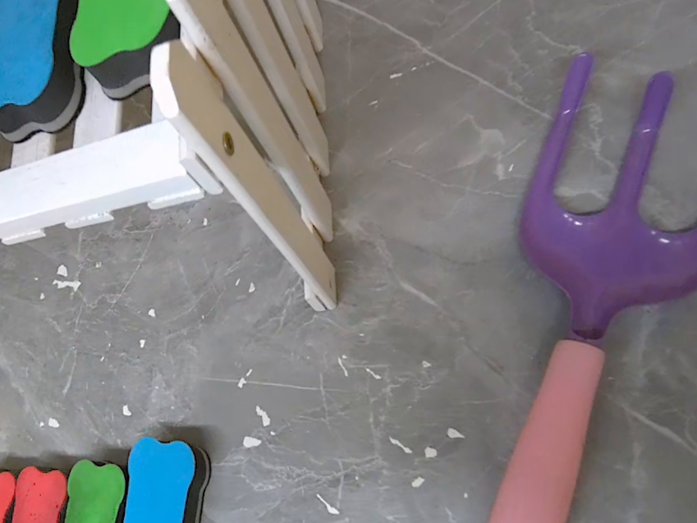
Query: The pink handle @ (540, 484) — depth (mm)?
Result: 231
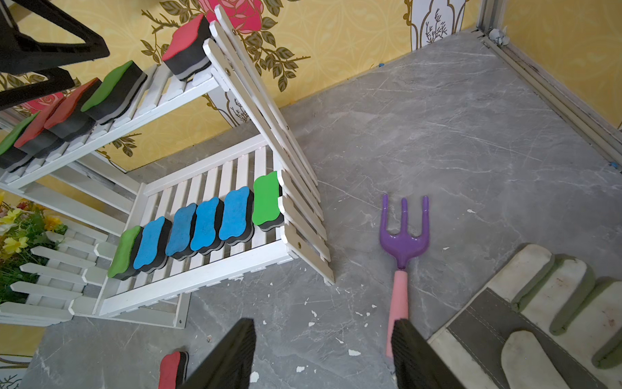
Query: The purple fork @ (403, 234) — depth (mm)?
Result: 349
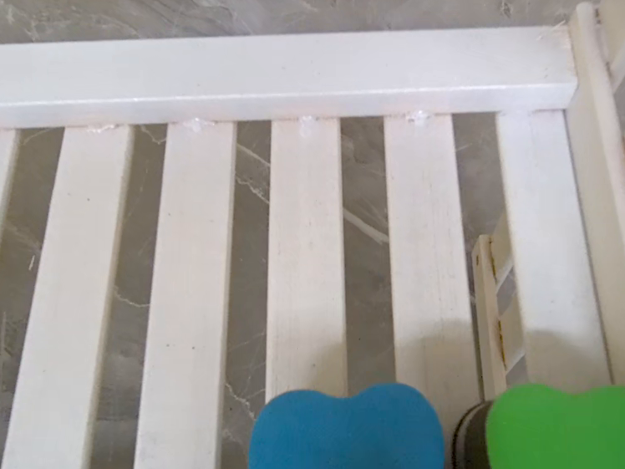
Query: Point (551, 372) — depth (mm)?
Result: 130
